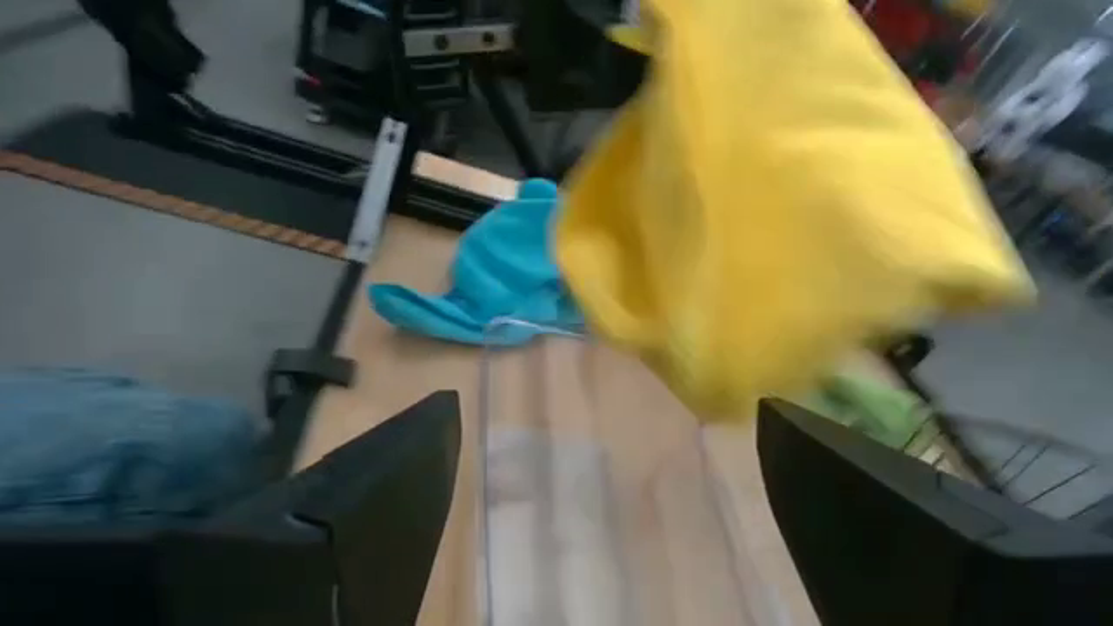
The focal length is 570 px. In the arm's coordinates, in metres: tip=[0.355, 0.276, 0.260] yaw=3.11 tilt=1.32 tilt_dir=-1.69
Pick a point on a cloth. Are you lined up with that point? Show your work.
Cloth: at (508, 286)
Where the gripper would land if lowered vertically: below the image
Gap right in the image ≈ 0.007 m
Gap up in the image ≈ 0.376 m
Image right, in the arm's axes = (cos(yaw), sin(yaw)) = (cos(3.11), sin(3.11)) = (-1.000, 0.032)
Image up, in the arm's axes = (-sin(yaw), cos(yaw)) = (-0.032, -1.000)
Move = gap right · image right + gap up · image up = 0.007 · (-1.000, 0.032) + 0.376 · (-0.032, -1.000) = (-0.019, -0.376) m
Target = tip + move = (0.355, 0.276) + (-0.019, -0.376) = (0.336, -0.100) m
Length of the move = √((-0.019)² + (-0.376)²) = 0.376 m
Lined up (within 0.02 m)? 0.376 ≥ 0.02, so no
